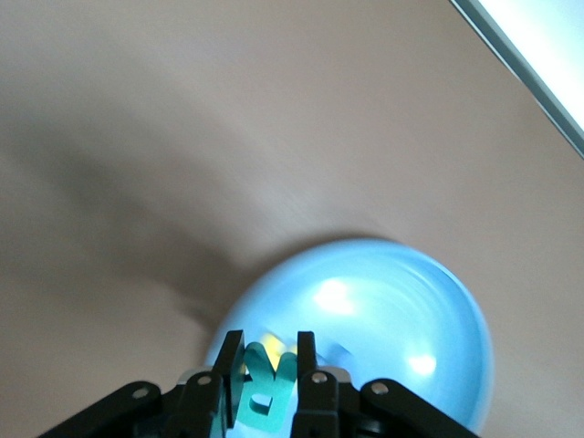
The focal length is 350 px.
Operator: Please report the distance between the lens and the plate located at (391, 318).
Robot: 252 millimetres
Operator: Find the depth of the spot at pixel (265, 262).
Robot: 232 millimetres
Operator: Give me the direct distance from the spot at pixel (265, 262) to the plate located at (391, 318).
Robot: 100 millimetres
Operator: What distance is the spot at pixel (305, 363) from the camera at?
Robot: 130 millimetres
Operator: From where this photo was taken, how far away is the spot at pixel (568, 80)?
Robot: 269 millimetres
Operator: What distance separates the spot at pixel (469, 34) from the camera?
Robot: 247 millimetres
